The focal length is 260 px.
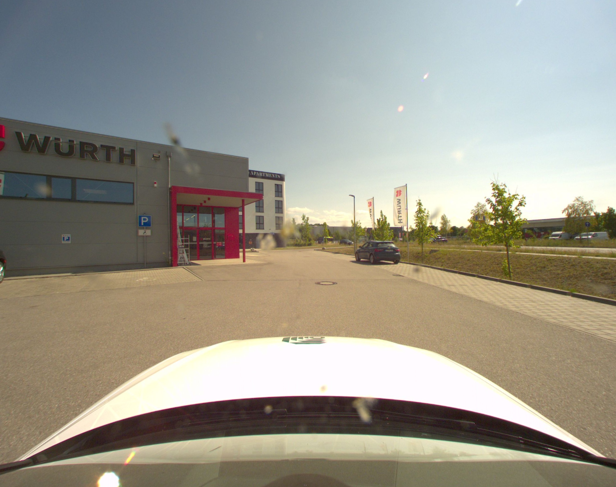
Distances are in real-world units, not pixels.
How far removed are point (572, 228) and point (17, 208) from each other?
182 ft

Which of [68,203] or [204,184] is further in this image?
[204,184]

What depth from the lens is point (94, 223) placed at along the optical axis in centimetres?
1246

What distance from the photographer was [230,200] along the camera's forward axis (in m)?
17.1

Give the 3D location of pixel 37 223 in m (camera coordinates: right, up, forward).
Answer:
(-12.10, 0.88, 11.30)

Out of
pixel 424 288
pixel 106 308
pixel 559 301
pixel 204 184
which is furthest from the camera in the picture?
pixel 204 184

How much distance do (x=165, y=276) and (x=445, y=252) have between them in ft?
74.3

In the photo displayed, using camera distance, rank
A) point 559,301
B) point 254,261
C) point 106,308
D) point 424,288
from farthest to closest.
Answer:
point 254,261, point 424,288, point 559,301, point 106,308

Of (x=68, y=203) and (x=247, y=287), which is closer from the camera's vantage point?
(x=247, y=287)

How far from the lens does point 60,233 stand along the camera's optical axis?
11748 mm

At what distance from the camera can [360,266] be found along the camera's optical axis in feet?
47.5

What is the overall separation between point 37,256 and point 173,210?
19.5 feet

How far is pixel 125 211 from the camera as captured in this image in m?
13.2

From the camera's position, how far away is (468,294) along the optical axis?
7212 mm

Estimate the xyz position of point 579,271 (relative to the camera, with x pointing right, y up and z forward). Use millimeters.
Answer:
(13680, -1390, 13664)

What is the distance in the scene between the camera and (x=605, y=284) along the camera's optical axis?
12151 millimetres

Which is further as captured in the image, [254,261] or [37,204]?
[254,261]

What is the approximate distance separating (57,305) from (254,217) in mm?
43121

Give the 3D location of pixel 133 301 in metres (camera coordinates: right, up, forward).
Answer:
(-4.35, -1.42, 6.43)

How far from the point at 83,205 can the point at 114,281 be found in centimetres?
542

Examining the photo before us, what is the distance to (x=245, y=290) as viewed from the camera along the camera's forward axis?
7634mm

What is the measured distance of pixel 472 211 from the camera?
53.1 m

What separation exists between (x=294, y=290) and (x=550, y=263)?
53.7 feet
